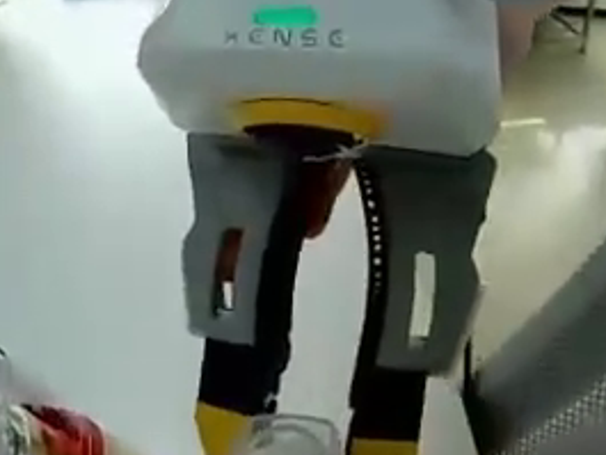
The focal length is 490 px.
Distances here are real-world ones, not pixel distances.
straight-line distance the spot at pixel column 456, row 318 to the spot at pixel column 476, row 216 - 2.9 cm
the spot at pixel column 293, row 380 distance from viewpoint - 24.8 cm
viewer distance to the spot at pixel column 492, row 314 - 117.3 cm
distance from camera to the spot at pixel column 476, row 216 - 12.9 cm
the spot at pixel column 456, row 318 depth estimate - 13.2 cm
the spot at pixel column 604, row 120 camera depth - 167.1 cm
